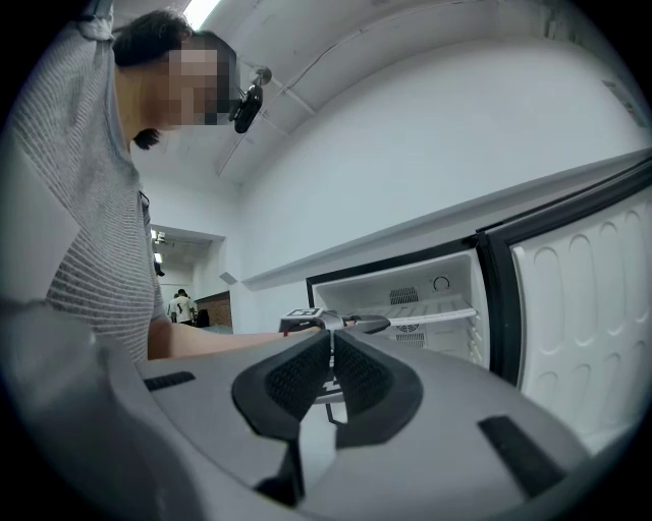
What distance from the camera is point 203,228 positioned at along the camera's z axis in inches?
70.93

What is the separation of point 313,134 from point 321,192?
0.781 meters

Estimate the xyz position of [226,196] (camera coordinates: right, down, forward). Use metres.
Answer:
(-1.677, -0.986, 2.152)

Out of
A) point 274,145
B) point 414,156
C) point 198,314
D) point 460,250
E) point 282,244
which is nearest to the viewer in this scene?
point 460,250

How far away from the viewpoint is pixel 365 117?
1.011m

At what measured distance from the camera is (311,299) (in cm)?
43.2

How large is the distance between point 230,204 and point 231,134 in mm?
1065

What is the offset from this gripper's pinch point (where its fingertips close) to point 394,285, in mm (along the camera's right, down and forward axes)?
(226, 42, 385)

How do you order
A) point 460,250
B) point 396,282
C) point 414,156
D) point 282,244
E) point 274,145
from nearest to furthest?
point 460,250 < point 396,282 < point 414,156 < point 282,244 < point 274,145

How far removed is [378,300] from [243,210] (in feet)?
7.678

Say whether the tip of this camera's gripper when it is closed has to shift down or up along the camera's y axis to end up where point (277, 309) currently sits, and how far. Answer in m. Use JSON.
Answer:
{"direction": "down", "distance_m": 0.527}

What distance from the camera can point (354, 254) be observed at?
3.705ft

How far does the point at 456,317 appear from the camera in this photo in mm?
247

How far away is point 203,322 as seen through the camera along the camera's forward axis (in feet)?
9.694

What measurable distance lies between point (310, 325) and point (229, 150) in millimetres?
2735

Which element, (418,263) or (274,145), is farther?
(274,145)

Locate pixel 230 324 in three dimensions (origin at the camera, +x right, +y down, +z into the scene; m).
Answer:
(-1.858, 1.261, 2.482)

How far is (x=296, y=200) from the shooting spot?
54.29 inches

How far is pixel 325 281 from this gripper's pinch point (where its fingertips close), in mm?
302

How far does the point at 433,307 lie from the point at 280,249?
1.334 meters

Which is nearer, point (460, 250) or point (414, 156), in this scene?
point (460, 250)

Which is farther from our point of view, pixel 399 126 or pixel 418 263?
pixel 399 126

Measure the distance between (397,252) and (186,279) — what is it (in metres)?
5.979

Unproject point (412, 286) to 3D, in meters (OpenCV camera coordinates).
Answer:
(0.264, 0.094, 0.457)

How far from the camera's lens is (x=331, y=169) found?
116.7 cm

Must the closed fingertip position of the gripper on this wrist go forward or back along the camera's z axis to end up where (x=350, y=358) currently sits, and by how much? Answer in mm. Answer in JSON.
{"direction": "back", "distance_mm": 19}

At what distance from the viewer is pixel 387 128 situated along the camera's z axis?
0.895 meters
